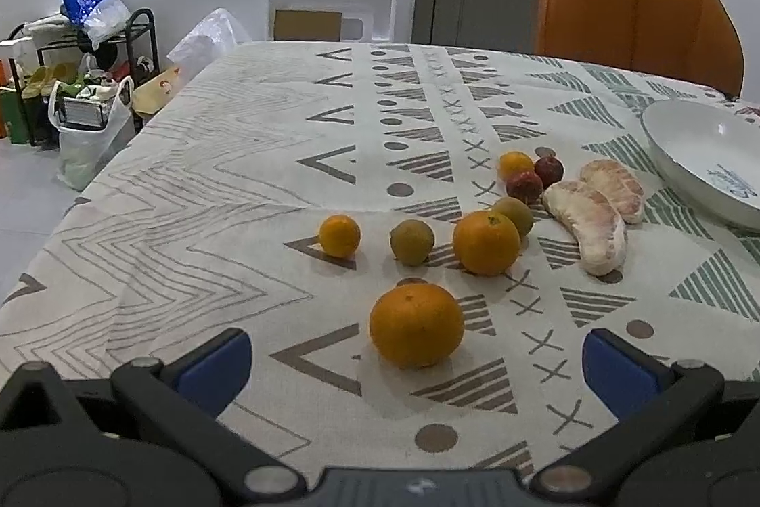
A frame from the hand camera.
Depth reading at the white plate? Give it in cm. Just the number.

45

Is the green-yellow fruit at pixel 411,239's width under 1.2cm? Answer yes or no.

No.

